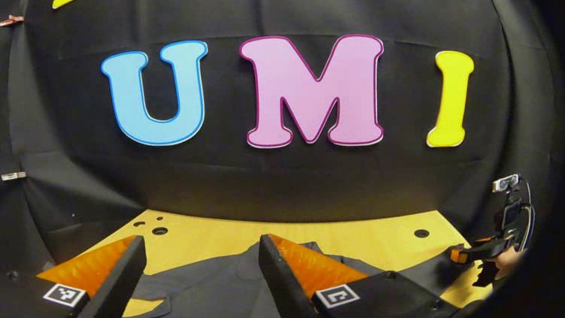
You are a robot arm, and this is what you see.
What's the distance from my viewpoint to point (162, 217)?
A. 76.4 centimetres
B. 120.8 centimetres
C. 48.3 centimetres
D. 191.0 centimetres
A
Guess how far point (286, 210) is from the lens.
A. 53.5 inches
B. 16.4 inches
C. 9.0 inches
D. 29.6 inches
D
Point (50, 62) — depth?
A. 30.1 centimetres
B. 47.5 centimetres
B
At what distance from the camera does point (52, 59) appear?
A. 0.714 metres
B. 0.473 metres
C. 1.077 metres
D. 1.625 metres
B
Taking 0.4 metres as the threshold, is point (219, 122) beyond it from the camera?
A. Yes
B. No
A
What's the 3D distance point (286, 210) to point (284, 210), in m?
0.005 metres
